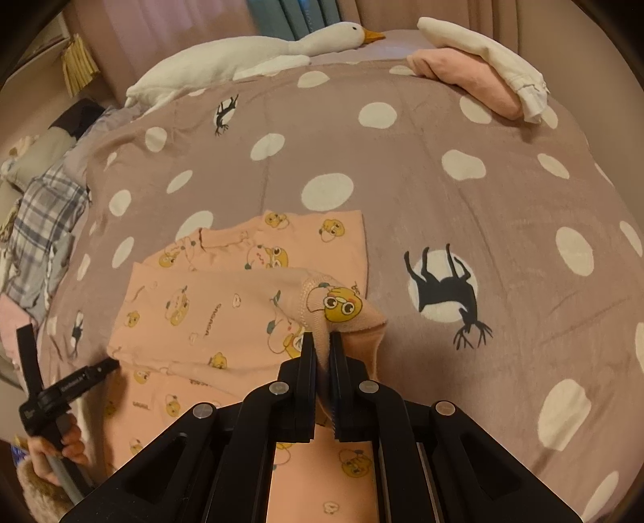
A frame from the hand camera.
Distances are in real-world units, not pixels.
Operator: How far is the spot at pixel 437,266 to the spot at pixel 400,82? Round it.
Robot: About 39 cm.
Operator: What distance separates the spot at pixel 495,183 from the spot at pixel 353,384? Round it.
Robot: About 32 cm.
Operator: What depth would a depth sensor at the camera report for the spot at pixel 495,183? Round it.
Robot: About 25 cm.
Operator: Guess how far the spot at pixel 241,190 is from the lens. Round it.
Robot: About 35 cm.
Operator: Distance of the spot at pixel 274,434 relative to the spot at pixel 241,190? Round it.
Robot: About 35 cm.
